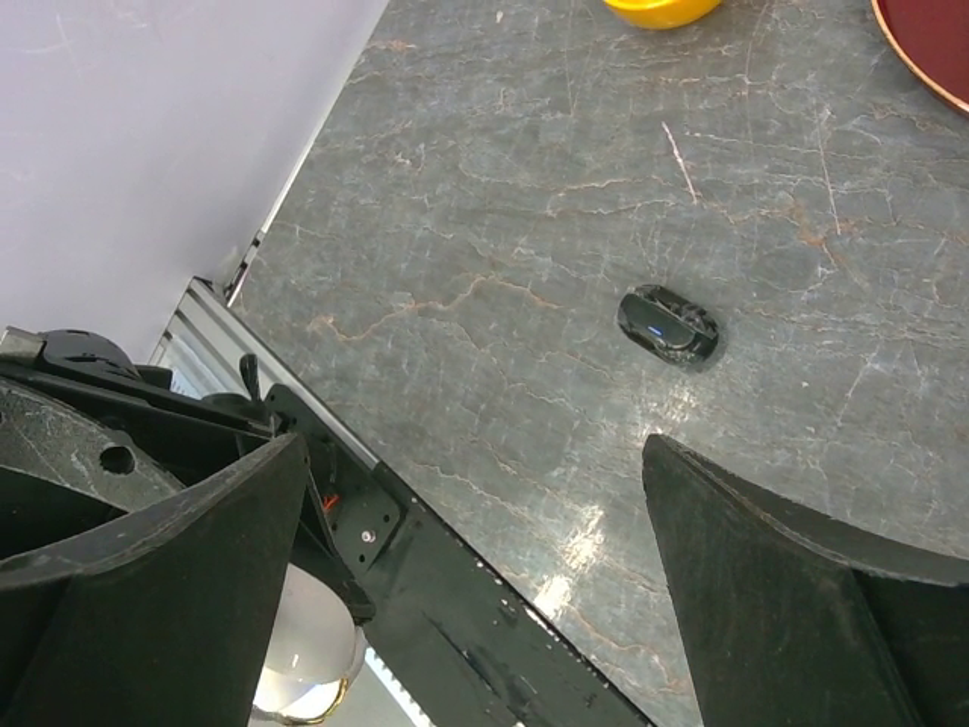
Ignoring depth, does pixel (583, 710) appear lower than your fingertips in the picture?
Yes.
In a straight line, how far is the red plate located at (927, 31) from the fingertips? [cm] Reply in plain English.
The gap is 38.4 cm.
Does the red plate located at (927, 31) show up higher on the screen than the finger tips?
Yes.
